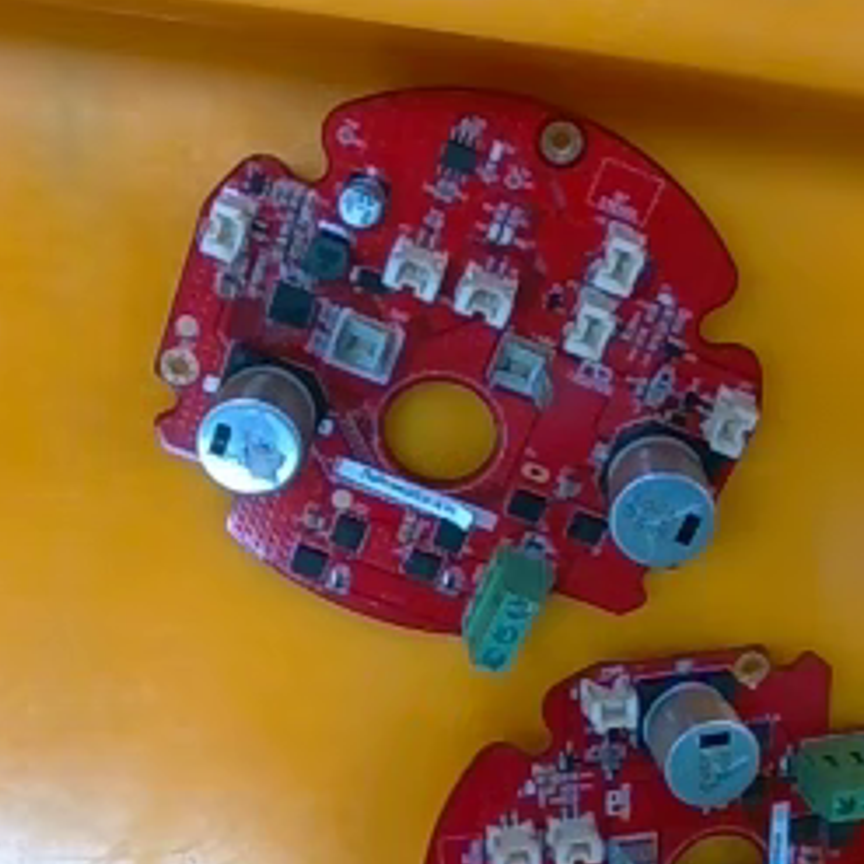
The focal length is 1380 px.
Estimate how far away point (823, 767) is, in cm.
24.0
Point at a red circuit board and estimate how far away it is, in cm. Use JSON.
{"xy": [515, 215], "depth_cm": 20.6}
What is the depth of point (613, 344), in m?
0.215
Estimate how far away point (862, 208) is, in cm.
21.7
